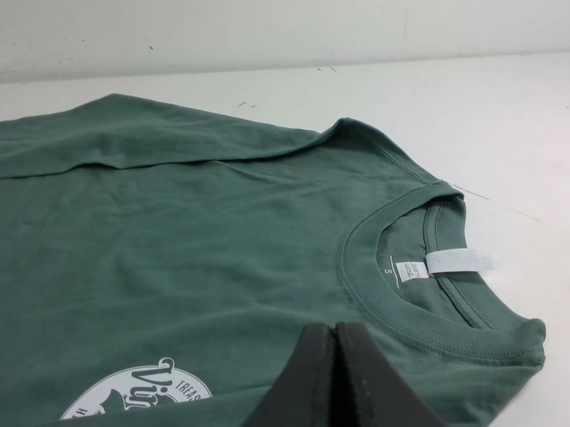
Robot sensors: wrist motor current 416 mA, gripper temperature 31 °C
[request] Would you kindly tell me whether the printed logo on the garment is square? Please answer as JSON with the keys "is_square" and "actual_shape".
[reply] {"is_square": false, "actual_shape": "round"}
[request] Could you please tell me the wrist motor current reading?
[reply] 416 mA
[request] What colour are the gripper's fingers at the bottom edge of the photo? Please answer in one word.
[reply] Black
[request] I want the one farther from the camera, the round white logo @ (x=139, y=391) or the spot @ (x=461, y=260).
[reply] The spot @ (x=461, y=260).
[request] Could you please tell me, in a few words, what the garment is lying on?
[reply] A white surface
